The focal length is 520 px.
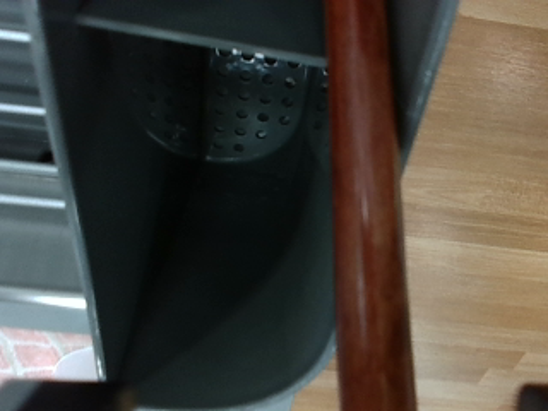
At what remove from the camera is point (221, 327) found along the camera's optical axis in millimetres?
155

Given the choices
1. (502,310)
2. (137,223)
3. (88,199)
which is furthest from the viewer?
(502,310)

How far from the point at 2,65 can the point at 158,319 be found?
0.125m

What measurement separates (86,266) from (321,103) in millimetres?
101

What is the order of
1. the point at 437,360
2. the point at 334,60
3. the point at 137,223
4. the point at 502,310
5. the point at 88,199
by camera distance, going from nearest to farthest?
the point at 334,60
the point at 88,199
the point at 137,223
the point at 502,310
the point at 437,360

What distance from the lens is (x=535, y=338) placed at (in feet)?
1.275

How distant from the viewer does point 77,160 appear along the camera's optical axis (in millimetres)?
90

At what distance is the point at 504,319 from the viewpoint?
374 mm

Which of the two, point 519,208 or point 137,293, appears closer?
point 137,293

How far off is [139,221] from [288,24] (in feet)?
0.241

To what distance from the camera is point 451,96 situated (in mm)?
252

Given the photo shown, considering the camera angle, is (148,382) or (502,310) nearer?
(148,382)

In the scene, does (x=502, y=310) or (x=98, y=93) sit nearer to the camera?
(x=98, y=93)

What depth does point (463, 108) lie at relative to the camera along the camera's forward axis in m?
0.256

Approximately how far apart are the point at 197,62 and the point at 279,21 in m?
0.102

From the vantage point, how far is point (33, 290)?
166 mm

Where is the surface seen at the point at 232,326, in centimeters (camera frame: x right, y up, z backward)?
(-1.5, -3.6, -15.5)

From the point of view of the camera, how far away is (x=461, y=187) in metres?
0.291

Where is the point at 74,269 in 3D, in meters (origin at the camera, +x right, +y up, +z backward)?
(-0.069, -0.021, -0.174)

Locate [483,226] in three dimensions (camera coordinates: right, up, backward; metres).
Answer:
(0.119, -0.013, -0.311)

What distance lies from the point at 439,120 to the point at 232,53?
0.407 ft

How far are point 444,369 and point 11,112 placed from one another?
358 mm

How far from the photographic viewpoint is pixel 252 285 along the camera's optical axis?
163 mm
